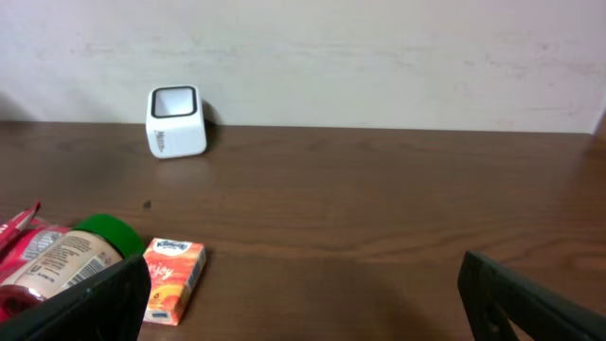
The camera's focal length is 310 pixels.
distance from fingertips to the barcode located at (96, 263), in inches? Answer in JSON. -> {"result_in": 8.7}
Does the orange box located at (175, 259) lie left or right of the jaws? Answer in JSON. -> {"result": "left"}
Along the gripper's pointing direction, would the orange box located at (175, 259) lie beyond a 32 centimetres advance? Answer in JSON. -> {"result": false}
